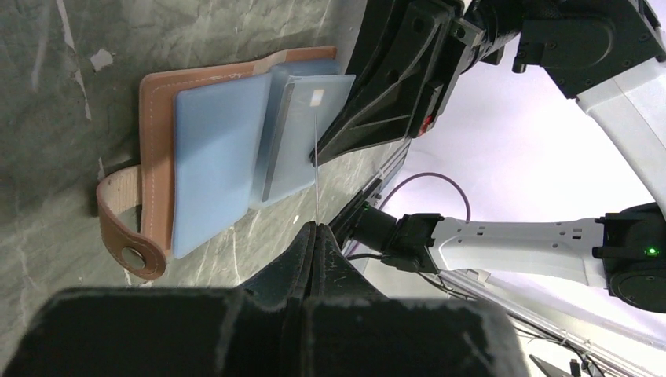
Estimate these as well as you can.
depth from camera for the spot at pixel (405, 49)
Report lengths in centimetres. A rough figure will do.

21 centimetres

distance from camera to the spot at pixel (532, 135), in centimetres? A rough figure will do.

64 centimetres

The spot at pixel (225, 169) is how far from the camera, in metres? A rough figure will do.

0.18 metres

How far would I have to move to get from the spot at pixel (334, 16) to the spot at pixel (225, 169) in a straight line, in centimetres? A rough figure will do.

14 centimetres

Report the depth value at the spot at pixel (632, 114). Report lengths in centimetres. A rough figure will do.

25 centimetres

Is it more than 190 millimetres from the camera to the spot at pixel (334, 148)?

Yes

